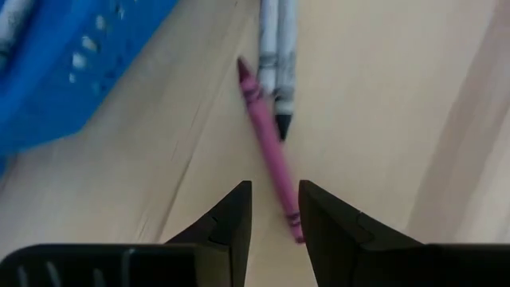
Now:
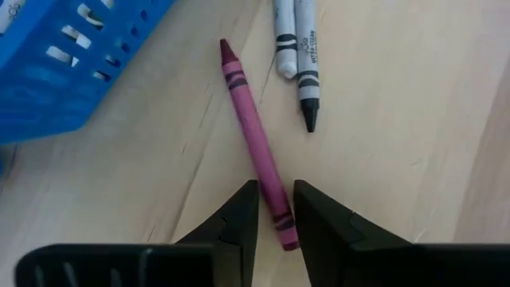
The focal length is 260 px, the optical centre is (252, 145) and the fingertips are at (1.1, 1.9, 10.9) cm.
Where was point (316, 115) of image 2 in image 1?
[290, 125]
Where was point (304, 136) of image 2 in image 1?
[278, 143]
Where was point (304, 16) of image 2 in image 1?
[285, 39]
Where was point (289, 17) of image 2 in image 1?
[272, 40]
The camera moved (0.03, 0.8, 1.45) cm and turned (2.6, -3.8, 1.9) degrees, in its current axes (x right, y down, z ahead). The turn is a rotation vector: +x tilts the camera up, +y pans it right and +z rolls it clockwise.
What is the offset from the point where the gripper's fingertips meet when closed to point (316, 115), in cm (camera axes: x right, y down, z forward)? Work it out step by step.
Match in image 1: (290, 125)
Lens distortion: small
Corrected for the turn = (290, 125) rotated by (-2.6, 3.8, -1.9) degrees = (307, 135)
Shift in y = 135 - 115 = 20 px
Pixels from centre = 135 - 145 = -10 px
Depth = (focal length × move down - pixels from centre × move ahead) / shift = (260 × 0.8 - (-10) × 1.45) / 20 = (208 - (-14.5)) / 20 = 222.5 / 20 = 11.1 cm
Right of the camera = (x - centre x) × depth / focal length = (316 - 252) × 11.1 / 260 = 2.7 cm
Down from the camera = (y - centre y) × depth / focal length = (115 - 145) × 11.1 / 260 = -1.3 cm
Offset = (right, down, depth) - fingertips = (2.7, -1.3, 11.1) - (1.1, 1.9, 10.9) = (1.6, -3.2, 0.2) cm
Would the fingertips close on that exact spot? no
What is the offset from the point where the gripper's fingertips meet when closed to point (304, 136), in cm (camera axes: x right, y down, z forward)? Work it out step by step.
Match in image 1: (278, 143)
Lens distortion: small
Corrected for the turn = (278, 143) rotated by (-2.6, 3.8, -1.9) degrees = (296, 154)
Shift in y = 154 - 136 = 18 px
Pixels from centre = 154 - 145 = 9 px
Depth = (focal length × move down - pixels from centre × move ahead) / shift = (260 × 0.8 - 9 × 1.45) / 18 = (208 - 13.05) / 18 = 194.95 / 18 = 10.8 cm
Right of the camera = (x - centre x) × depth / focal length = (304 - 252) × 10.8 / 260 = 2.2 cm
Down from the camera = (y - centre y) × depth / focal length = (136 - 145) × 10.8 / 260 = -0.4 cm
Offset = (right, down, depth) - fingertips = (2.2, -0.4, 10.8) - (1.1, 1.9, 10.9) = (1.1, -2.3, -0.1) cm
Would the fingertips close on that exact spot? no
